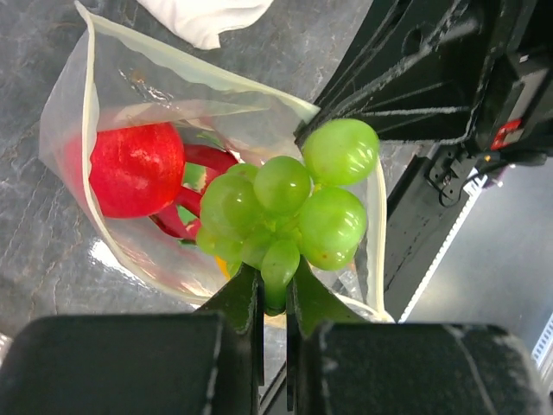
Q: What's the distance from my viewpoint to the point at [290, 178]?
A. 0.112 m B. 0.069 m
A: A
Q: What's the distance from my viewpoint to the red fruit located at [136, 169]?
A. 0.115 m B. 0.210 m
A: B
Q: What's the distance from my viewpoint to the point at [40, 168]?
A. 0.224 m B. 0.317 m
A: B
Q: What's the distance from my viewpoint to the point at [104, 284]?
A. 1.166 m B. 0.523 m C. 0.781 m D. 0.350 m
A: D
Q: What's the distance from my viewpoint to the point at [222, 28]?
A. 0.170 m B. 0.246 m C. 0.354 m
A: C
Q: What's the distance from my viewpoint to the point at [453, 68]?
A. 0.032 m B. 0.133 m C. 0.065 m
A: B
